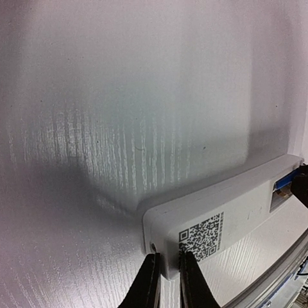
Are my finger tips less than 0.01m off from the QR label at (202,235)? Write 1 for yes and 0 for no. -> 0
